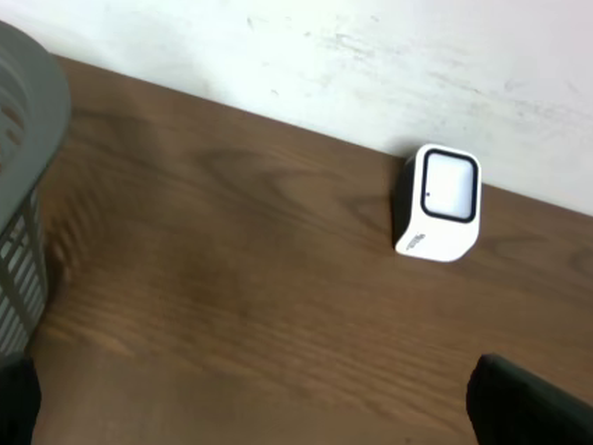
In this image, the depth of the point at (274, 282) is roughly 20.3 in.
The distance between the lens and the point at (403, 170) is 23.7 in.
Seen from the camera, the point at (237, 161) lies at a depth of 22.9 in.
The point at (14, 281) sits 12.0 in from the camera.
